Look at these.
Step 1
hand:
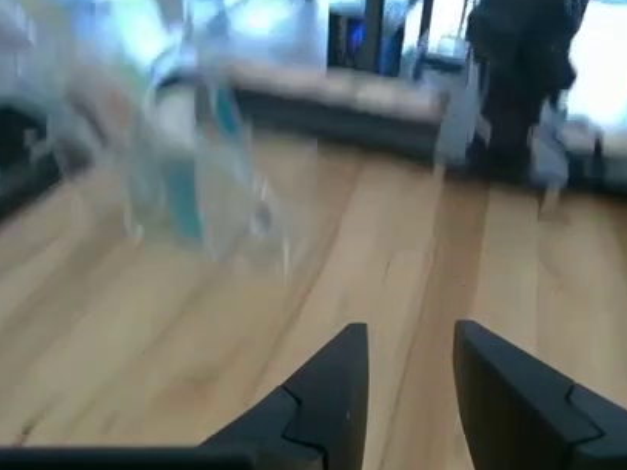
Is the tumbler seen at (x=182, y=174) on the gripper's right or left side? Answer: Left
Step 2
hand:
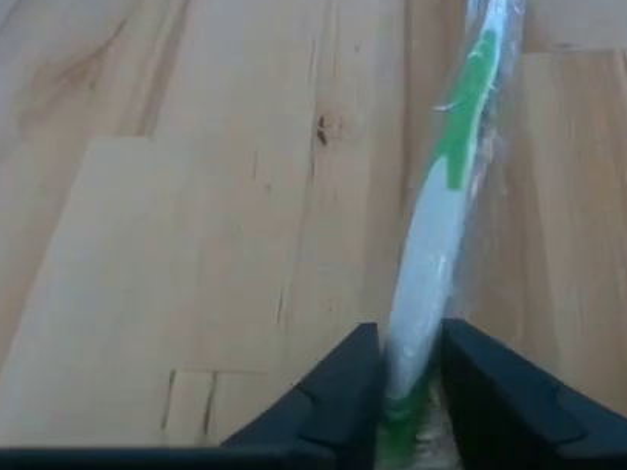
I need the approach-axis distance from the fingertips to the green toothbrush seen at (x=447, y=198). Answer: 2.1cm
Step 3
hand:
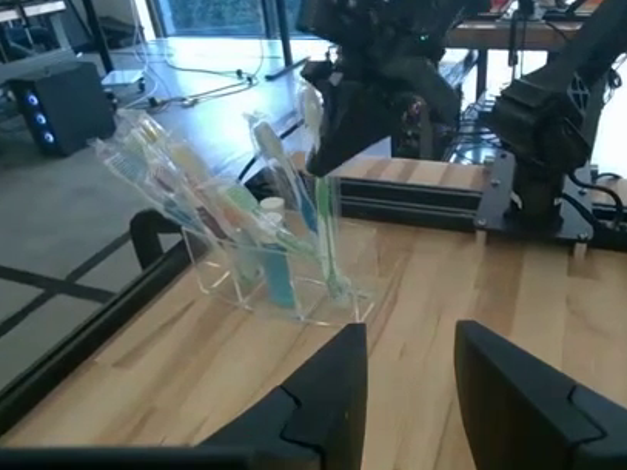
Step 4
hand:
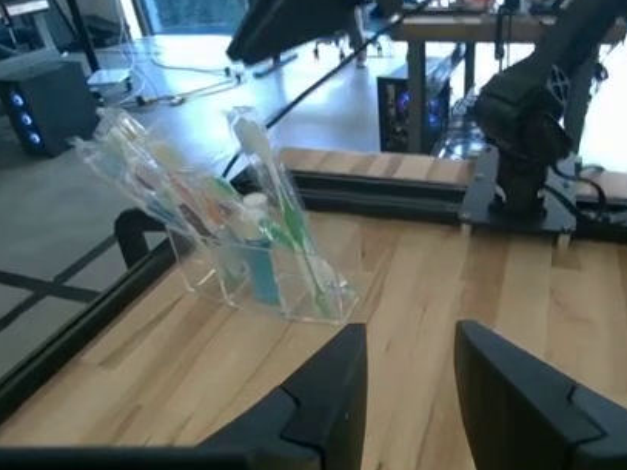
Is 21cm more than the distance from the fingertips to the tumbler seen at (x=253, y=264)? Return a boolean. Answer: False
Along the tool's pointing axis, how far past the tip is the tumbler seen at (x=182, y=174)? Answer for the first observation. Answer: 23.5cm
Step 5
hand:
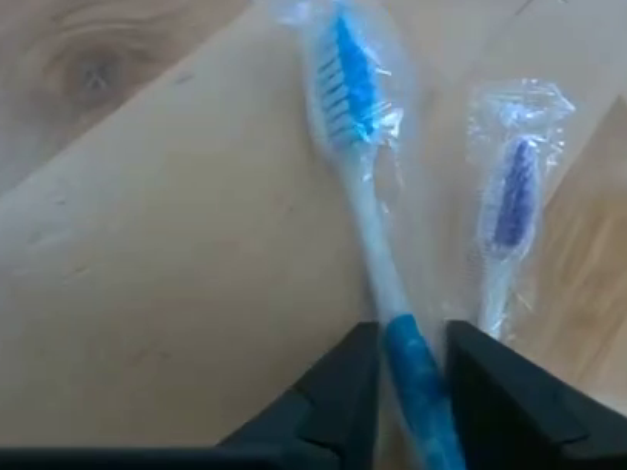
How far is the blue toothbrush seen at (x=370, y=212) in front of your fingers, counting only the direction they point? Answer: 1.0cm
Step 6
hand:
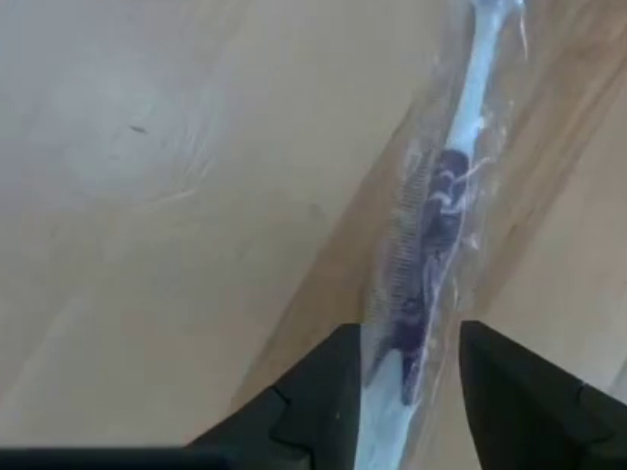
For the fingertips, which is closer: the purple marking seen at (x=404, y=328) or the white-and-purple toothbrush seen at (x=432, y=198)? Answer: The purple marking
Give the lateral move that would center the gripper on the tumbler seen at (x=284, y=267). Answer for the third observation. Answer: Left: 9.0cm
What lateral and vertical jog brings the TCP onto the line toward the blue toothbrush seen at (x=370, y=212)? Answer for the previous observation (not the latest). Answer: Left: 1.0cm; up: 2.5cm
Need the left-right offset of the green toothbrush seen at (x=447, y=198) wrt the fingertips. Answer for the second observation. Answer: Right: 0.9cm
